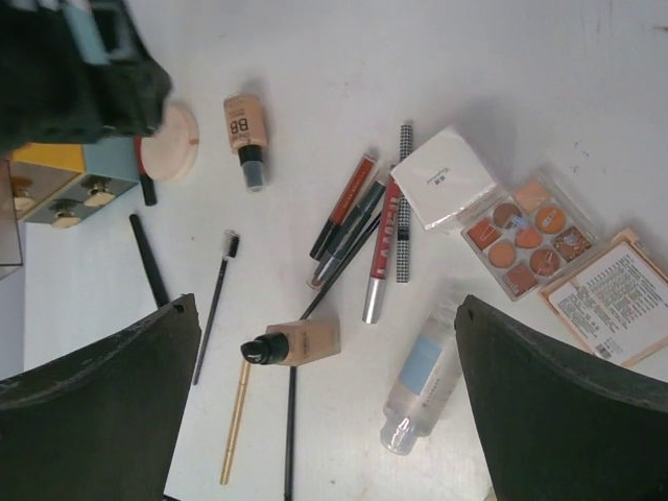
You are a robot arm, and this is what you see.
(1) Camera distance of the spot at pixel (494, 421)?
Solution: Its depth is about 11.5 cm.
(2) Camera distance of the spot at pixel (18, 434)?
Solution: Its depth is about 6.2 cm.
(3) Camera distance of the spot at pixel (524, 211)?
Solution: Its depth is about 31.9 cm.
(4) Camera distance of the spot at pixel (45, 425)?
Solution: Its depth is about 6.8 cm.
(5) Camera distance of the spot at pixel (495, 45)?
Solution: Its depth is about 33.9 cm.
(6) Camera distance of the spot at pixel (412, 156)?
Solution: Its depth is about 32.2 cm.
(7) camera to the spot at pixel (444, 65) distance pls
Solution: About 36.0 cm from the camera.
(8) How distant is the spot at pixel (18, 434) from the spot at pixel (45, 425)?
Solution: Close to 0.6 cm.
